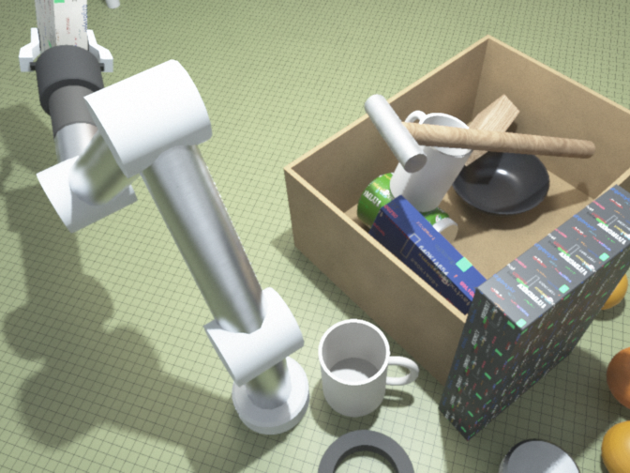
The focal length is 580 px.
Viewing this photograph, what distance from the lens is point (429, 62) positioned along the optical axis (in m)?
1.117

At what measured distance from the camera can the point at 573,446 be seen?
2.236 ft

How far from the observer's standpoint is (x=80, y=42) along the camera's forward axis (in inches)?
29.35

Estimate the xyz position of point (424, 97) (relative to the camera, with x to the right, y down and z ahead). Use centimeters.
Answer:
(16.1, -20.5, 85.4)

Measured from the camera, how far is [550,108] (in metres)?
0.859

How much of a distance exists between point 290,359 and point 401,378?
0.458 feet

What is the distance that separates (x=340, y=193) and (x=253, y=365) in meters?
0.364

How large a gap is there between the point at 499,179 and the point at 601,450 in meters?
0.427

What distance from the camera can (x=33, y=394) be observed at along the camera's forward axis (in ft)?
2.488

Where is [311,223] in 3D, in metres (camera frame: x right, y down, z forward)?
(-0.004, -0.017, 0.772)

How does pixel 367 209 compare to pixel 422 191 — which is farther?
pixel 367 209

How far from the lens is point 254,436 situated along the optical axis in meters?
0.709

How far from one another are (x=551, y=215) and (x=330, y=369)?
0.416 m

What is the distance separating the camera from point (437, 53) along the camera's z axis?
3.711ft

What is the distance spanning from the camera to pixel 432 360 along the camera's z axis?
71.5 cm

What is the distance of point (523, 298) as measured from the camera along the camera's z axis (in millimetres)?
479

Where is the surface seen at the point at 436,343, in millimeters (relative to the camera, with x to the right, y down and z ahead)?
(142, 126, 679)

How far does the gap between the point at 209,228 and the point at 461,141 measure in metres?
0.333

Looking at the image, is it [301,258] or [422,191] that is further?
[301,258]

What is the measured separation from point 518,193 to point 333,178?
0.992ft
